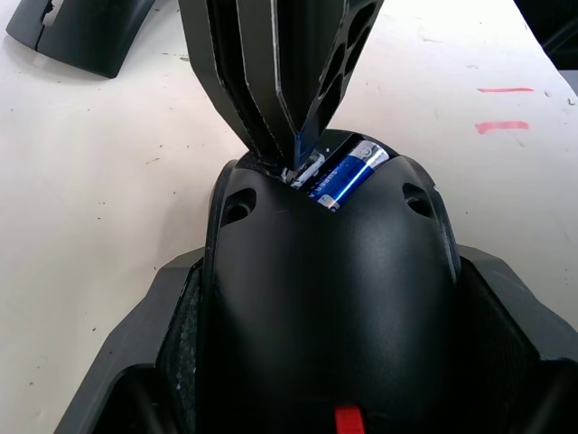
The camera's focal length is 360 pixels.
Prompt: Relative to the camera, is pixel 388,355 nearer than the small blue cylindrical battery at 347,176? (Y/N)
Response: Y

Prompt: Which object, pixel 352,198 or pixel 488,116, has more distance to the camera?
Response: pixel 488,116

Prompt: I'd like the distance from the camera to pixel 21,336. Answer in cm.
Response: 9.3cm

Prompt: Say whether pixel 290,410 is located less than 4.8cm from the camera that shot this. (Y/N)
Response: N

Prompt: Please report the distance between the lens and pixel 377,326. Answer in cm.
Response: 7.0cm

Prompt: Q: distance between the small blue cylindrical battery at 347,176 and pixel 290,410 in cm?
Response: 5.4cm

